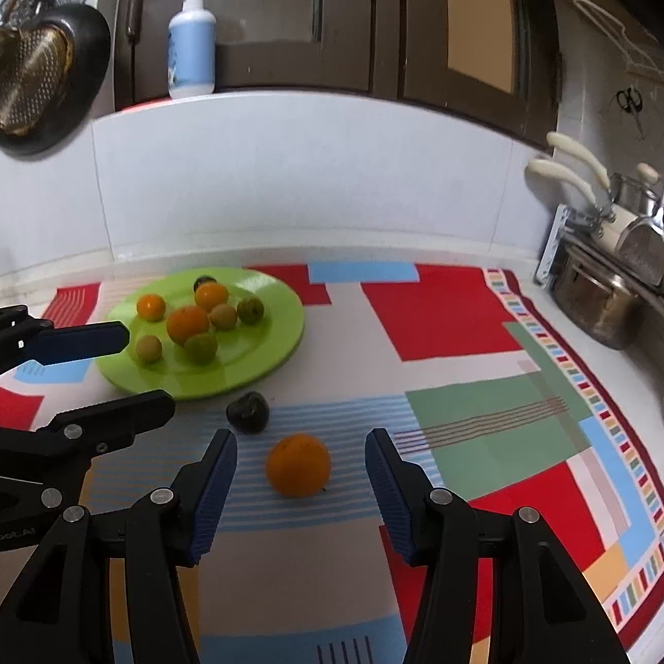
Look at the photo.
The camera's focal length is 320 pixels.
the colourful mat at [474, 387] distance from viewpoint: 26 cm
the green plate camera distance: 28 cm
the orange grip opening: 4 cm
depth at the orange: 17 cm
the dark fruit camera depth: 21 cm
